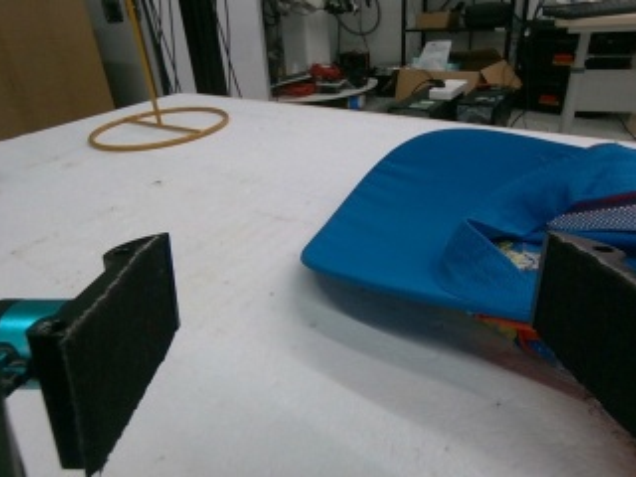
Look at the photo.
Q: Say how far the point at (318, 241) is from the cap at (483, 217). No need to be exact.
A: 9 centimeters
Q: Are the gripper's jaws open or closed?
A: The gripper's jaws are open.
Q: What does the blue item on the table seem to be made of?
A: Fabric
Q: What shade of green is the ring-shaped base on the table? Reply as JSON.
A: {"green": false, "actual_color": "yellow"}
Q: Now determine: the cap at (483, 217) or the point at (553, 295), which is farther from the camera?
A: the cap at (483, 217)
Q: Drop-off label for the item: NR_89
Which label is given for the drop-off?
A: NR_89
